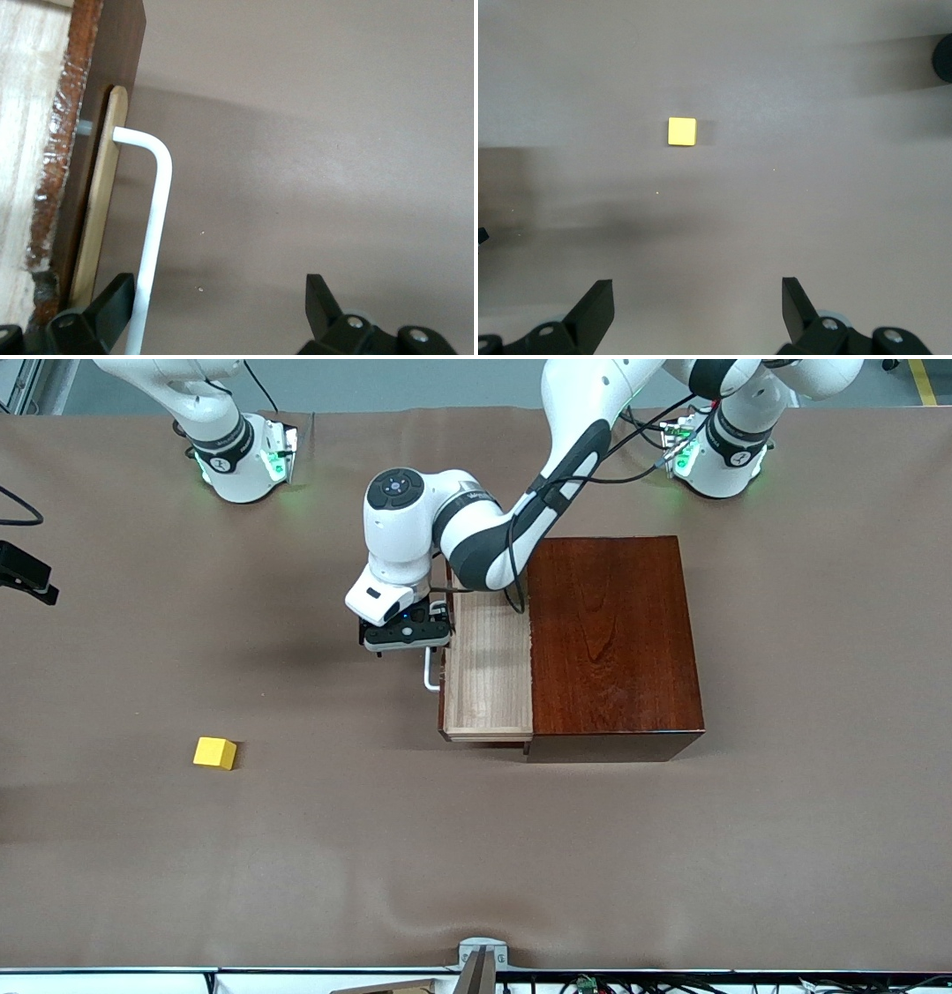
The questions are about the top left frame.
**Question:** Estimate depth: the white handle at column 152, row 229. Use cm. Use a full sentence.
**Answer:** The camera sees the white handle at column 152, row 229 at a depth of 12.8 cm.

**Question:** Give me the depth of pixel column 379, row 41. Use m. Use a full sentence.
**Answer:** The distance from the camera to pixel column 379, row 41 is 0.313 m.

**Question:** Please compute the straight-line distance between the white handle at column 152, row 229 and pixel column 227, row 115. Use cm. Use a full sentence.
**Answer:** The distance from the white handle at column 152, row 229 to pixel column 227, row 115 is 18.5 cm.

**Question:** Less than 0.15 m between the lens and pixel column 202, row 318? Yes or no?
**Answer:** No.

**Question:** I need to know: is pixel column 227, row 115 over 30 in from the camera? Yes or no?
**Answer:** No.

